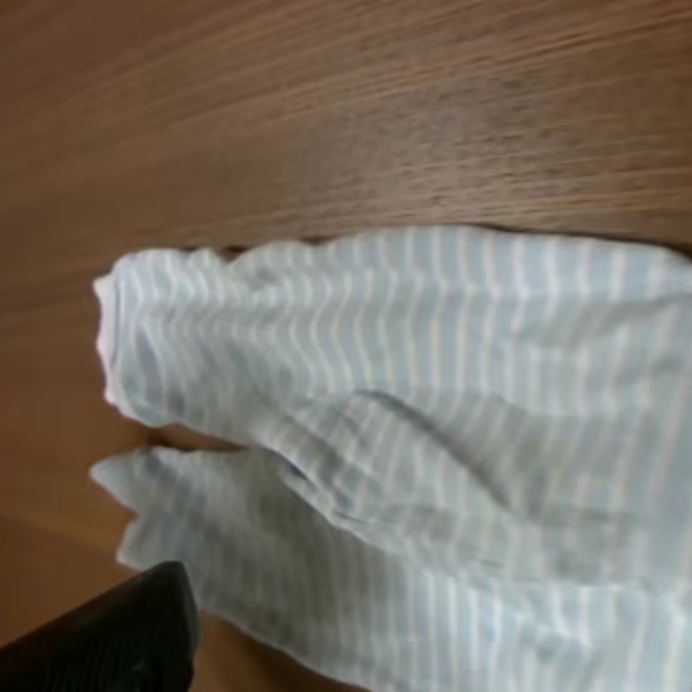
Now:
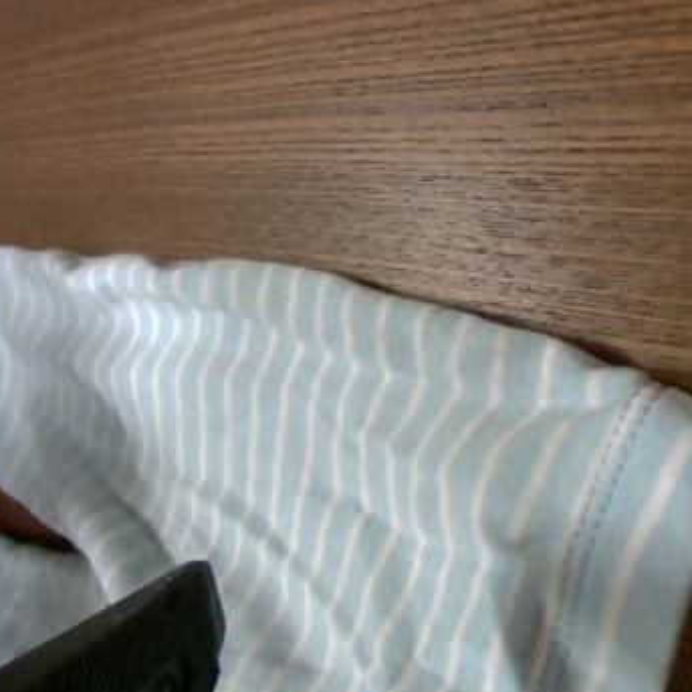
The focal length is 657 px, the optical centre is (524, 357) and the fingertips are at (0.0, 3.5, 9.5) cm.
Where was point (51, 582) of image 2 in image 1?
[222, 474]
